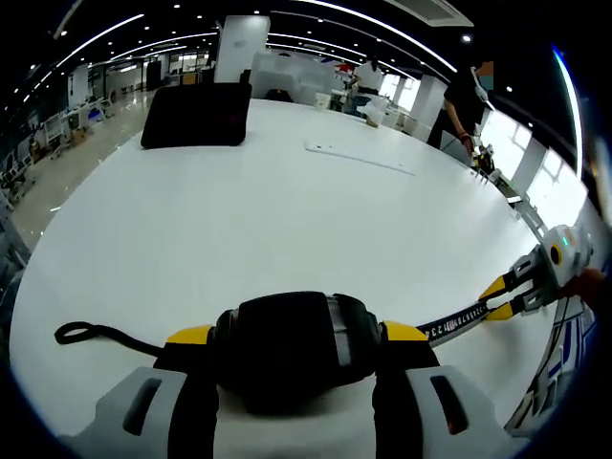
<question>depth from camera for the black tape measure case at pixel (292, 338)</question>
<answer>2.7 inches</answer>
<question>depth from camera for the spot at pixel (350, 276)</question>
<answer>7.8 inches</answer>
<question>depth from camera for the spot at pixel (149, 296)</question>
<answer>5.3 inches</answer>
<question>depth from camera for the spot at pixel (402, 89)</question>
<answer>175.4 inches</answer>
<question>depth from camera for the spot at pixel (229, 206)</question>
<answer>9.4 inches</answer>
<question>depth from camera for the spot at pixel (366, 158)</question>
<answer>17.7 inches</answer>
